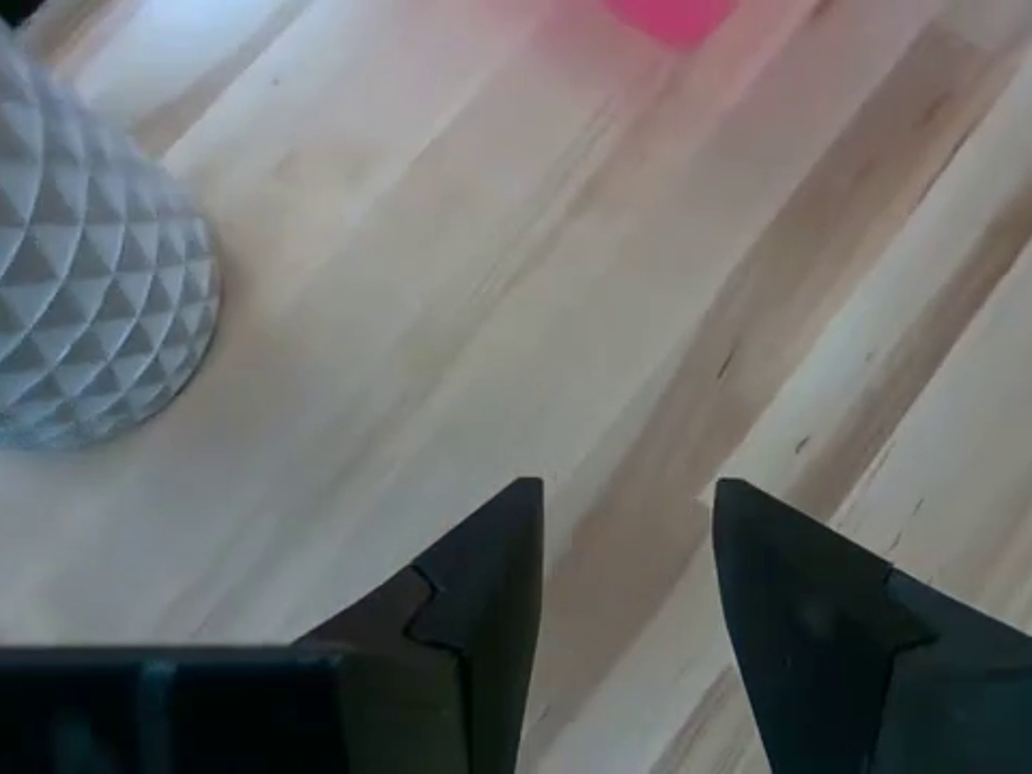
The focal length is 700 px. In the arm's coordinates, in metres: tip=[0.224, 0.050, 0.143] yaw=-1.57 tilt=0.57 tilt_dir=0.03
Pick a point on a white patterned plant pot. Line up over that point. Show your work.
White patterned plant pot: pixel (52, 276)
Where the gripper would land: (614, 534)
Error right in the image: about -0.159 m
Error up in the image: about 0.070 m
Image right, in the arm's axes = (cos(yaw), sin(yaw)) = (cos(-1.57), sin(-1.57)) = (0.001, -1.000)
Image up, in the arm's axes = (-sin(yaw), cos(yaw)) = (1.000, 0.001)
Move = error right * image right + error up * image up = -0.159 * (0.001, -1.000) + 0.070 * (1.000, 0.001) = (0.070, 0.159) m
New position = tip + move = (0.224, 0.050) + (0.070, 0.159) = (0.294, 0.209) m
Length of the move = sqrt(0.070^2 + 0.159^2) = 0.174 m
Already lined up (within 0.02 m)? 0.174 >= 0.02, so no
